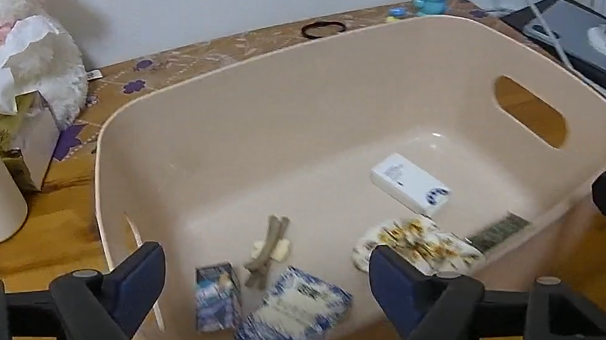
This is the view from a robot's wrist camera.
- For the slowest grab of the beige plastic bin at x=594, y=110, should the gripper parked at the left or right edge of the picture be used?
- left
- From the point of view of a person staring straight into this camera, is the yellow-patterned pouch toward their right or left?
- left
